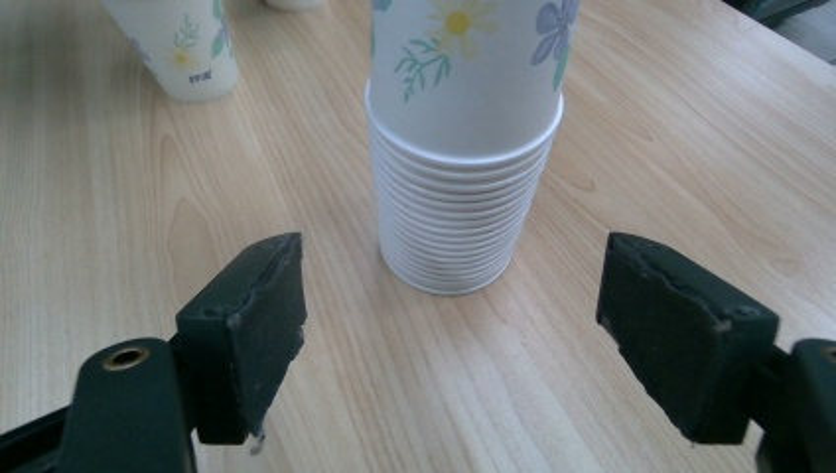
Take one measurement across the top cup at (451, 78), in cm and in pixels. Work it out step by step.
True span ≈ 5.9 cm
Edges: (371, 78), (560, 78)
Span in the image = 560 - 371 = 189 px
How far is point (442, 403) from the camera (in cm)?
18.7
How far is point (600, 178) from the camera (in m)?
0.26
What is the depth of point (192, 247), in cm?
23.1
